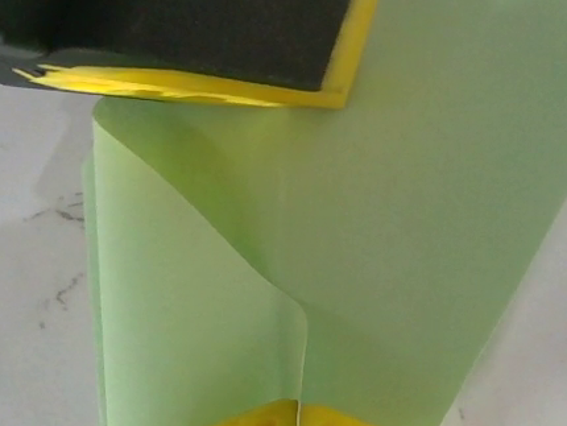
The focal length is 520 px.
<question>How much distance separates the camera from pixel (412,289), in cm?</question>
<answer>Somewhere near 10.0 cm.</answer>
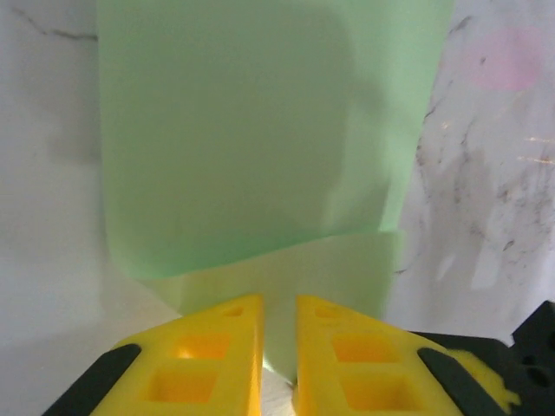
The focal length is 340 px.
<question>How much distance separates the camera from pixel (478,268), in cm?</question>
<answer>Somewhere near 19.3 cm.</answer>
